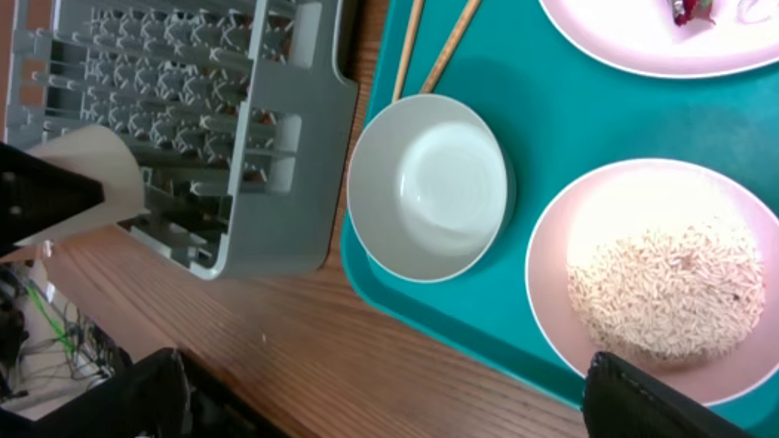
With the camera turning leftward, would whatever is at the centre of the current view leave the shot later or earlier than the teal tray at 764,125? Return JSON.

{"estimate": "later"}

If the teal tray at 764,125 slid sideways at a constant speed, which way, left or right, would get it out of the photo sooner? Return JSON.

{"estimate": "right"}

